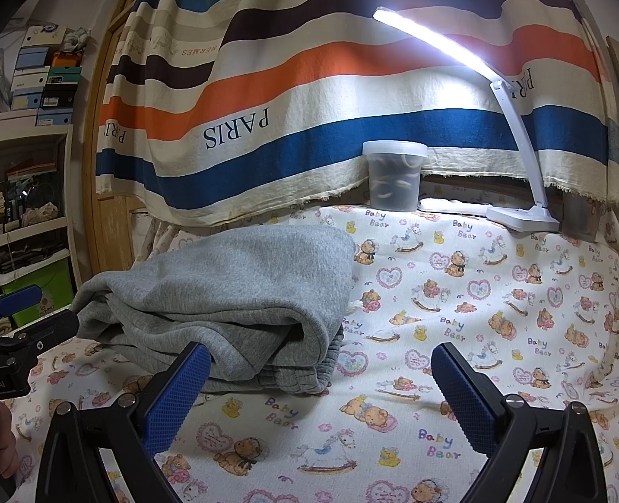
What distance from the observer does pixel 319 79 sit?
1.168 ft

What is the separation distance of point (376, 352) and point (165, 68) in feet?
2.146

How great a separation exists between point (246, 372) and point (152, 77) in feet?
1.887

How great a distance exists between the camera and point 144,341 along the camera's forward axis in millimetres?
189

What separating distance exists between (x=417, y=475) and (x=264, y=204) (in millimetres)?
417

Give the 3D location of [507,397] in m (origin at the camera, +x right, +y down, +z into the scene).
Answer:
(0.063, 0.045, 0.056)

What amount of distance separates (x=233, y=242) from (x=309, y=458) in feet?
0.824

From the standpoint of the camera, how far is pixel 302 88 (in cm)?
36.6

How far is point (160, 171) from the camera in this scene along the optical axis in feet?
1.389

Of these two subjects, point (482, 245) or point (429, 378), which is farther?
point (482, 245)

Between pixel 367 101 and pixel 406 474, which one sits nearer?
pixel 406 474

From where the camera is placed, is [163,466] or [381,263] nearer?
[163,466]

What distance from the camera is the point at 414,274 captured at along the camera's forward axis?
0.351 m

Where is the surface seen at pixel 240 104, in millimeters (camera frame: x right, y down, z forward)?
(-120, -253, 394)

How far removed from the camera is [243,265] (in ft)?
0.905

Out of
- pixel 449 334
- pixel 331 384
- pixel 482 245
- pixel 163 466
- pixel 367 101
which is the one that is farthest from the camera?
pixel 367 101

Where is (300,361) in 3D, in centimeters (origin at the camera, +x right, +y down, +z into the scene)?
(-0.7, 7.8, 17.5)

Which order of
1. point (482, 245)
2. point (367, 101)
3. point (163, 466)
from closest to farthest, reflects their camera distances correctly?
1. point (163, 466)
2. point (482, 245)
3. point (367, 101)

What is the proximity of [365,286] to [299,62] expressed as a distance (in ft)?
1.229

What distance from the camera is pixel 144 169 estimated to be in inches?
21.90

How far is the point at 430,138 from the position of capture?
0.380 meters

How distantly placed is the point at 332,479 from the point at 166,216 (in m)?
0.550

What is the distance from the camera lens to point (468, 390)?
70 millimetres
